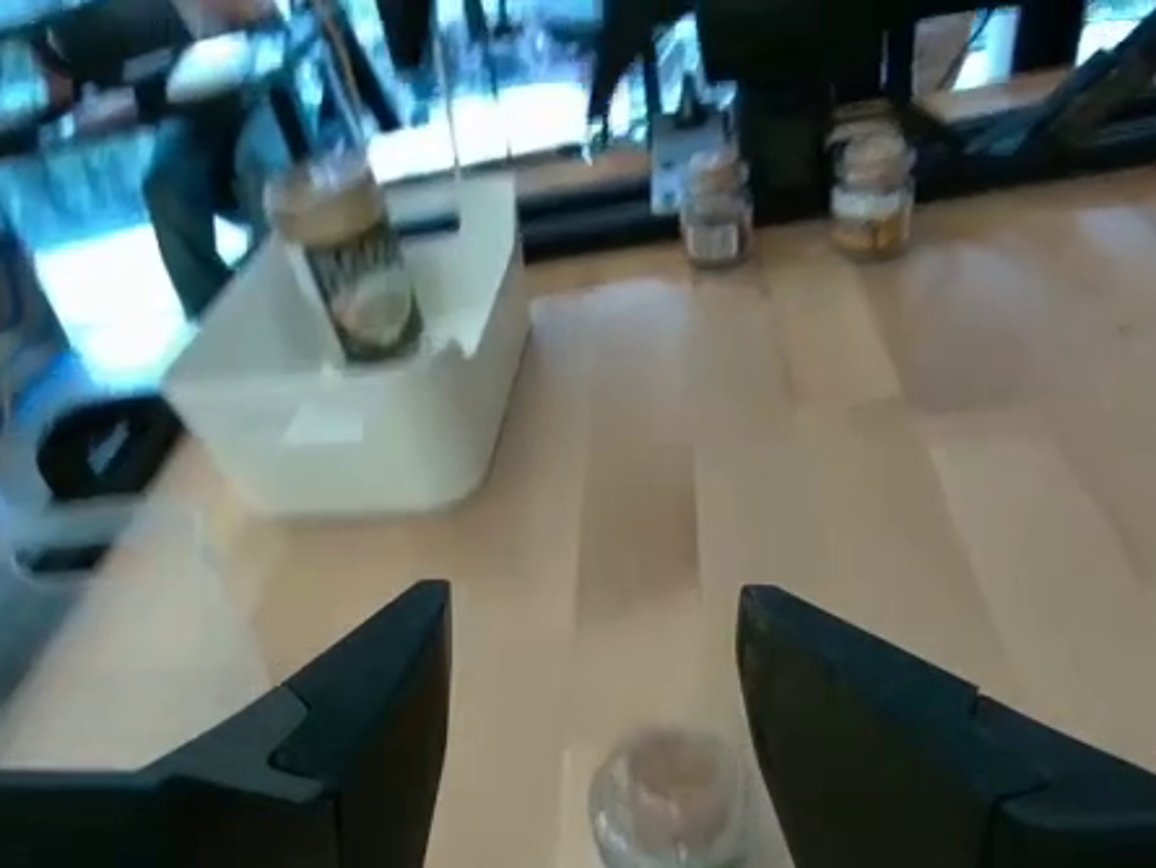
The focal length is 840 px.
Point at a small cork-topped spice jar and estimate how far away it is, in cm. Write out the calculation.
Pixel: (663, 804)
Endpoints: (595, 842), (743, 827)
Apparent span = √((743 - 595)² + (842 - 827)²) = 149 px
Physical span ≈ 3.4 cm
Depth = focal length · physical span / apparent span = 840 · 3.4 / 149 = 19.2 cm
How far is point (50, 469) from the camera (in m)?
0.465
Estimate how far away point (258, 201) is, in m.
2.462
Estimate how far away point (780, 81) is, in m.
0.476
